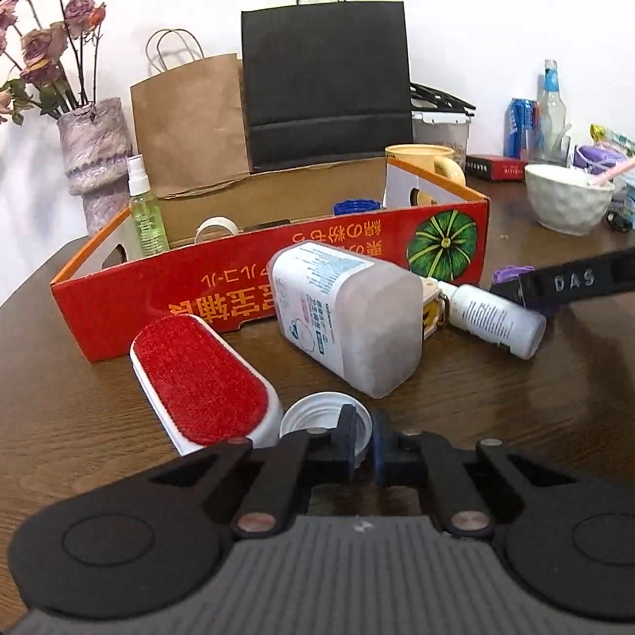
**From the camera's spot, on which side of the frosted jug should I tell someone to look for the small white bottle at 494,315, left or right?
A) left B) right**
B) right

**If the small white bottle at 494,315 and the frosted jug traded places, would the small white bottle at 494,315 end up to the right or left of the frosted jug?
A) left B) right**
A) left

